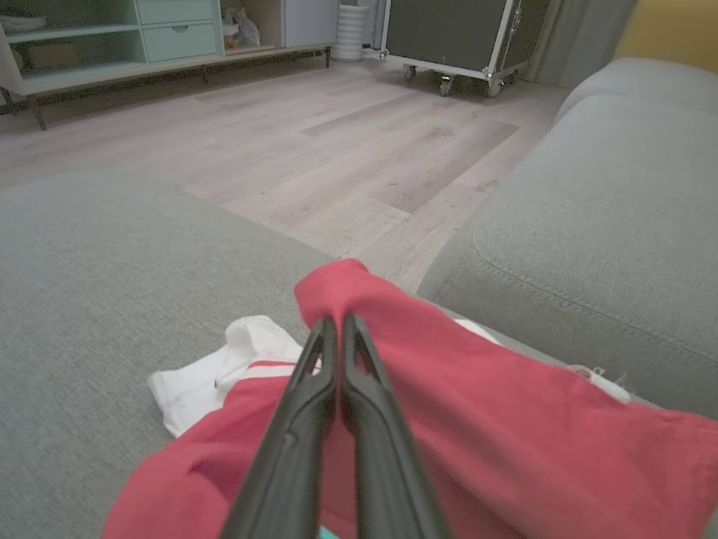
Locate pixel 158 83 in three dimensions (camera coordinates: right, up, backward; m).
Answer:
(-1.134, 1.049, -2.077)

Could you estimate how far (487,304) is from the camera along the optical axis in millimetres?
398

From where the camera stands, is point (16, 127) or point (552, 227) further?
point (16, 127)

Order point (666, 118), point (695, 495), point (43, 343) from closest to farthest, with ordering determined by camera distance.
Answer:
point (695, 495)
point (43, 343)
point (666, 118)

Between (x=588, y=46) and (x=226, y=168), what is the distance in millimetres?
2715

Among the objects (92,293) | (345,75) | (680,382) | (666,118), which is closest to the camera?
(92,293)

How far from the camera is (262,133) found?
5.191 ft

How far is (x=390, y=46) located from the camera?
232.3cm

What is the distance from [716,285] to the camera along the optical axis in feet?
1.183

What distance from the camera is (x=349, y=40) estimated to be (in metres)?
2.812

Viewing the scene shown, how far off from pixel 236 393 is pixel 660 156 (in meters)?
0.745

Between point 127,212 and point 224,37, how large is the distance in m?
2.246

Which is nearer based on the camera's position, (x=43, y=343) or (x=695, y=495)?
(x=695, y=495)

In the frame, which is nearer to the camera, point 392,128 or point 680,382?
point 680,382

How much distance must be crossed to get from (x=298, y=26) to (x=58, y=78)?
138.2 centimetres

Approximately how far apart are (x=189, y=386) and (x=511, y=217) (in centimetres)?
39.9

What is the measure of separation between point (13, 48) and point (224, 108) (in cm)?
87.6

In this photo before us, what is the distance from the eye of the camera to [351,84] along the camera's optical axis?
7.682ft

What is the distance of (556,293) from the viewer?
1.221 feet

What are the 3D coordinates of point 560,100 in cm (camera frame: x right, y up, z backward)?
(126.8, 106.1, -247.5)

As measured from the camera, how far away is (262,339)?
186 millimetres

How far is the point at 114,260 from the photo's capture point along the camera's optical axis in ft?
0.911

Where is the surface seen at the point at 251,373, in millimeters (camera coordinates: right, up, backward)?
(-50, -48, -165)
